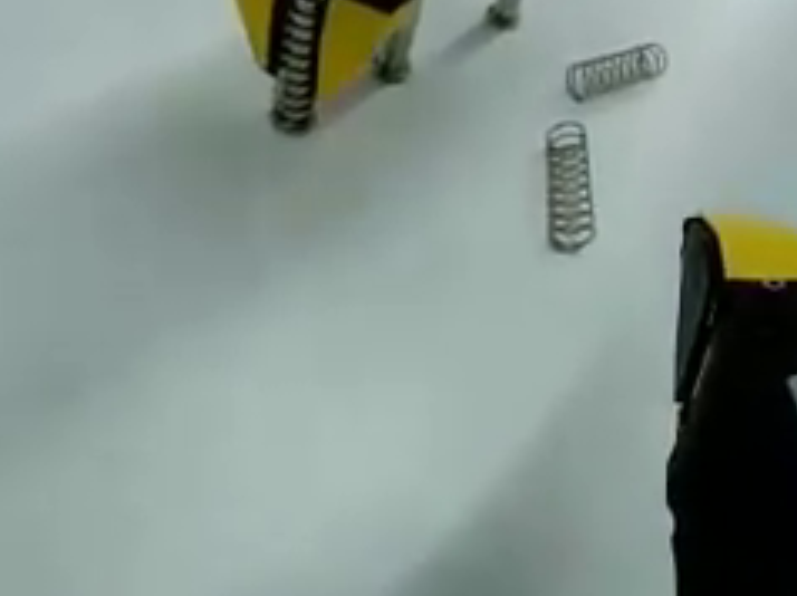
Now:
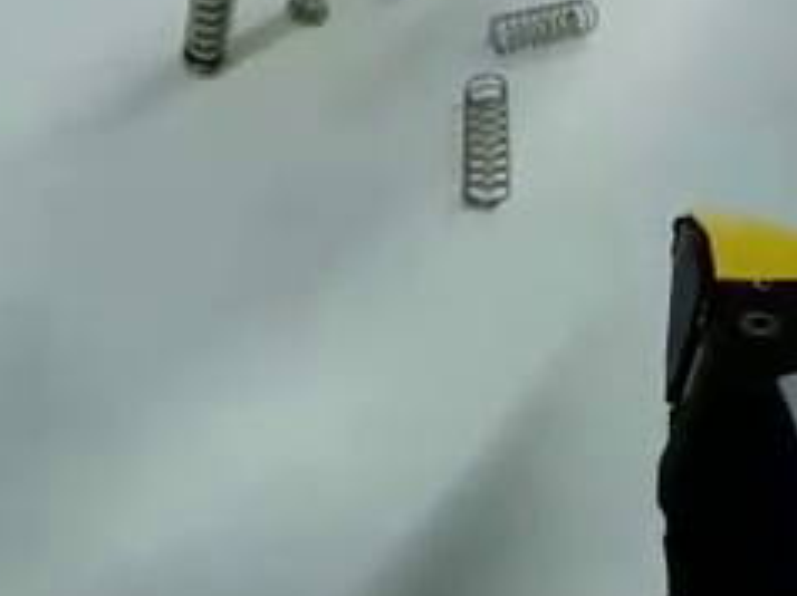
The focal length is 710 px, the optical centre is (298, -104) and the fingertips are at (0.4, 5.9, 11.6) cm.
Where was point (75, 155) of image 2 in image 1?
[123, 195]
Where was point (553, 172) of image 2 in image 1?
[631, 212]
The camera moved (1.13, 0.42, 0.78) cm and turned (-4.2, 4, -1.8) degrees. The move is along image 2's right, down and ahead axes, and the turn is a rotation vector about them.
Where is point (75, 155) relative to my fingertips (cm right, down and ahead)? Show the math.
Same point in image 1: (123, 195)
Lens distortion: too large to triangulate
Depth by eye ≈ 20.2 cm
Right of the camera ≈ -6.9 cm
Down from the camera ≈ 8.0 cm
Offset = (right, down, depth) − fingertips = (-6.9, 8.0, 20.2) − (0.4, 5.9, 11.6) = (-7.3, 2.1, 8.6) cm
Between the fingers? no
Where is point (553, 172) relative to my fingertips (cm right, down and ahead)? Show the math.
Same point in image 1: (631, 212)
Lens distortion: too large to triangulate
Depth by eye ≈ 22.6 cm
Right of the camera ≈ 9.0 cm
Down from the camera ≈ 9.8 cm
Offset = (right, down, depth) − fingertips = (9.0, 9.8, 22.6) − (0.4, 5.9, 11.6) = (8.6, 3.9, 11.0) cm
Between the fingers? no
